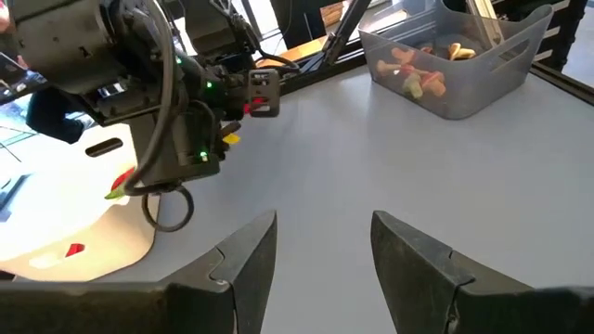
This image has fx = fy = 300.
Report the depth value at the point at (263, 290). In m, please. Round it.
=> 0.08 m
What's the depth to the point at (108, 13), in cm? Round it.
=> 18 cm
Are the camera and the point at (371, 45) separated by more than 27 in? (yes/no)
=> no
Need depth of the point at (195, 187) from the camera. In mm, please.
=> 411 mm
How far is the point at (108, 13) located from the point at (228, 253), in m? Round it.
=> 0.19 m
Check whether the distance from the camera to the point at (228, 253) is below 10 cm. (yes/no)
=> yes
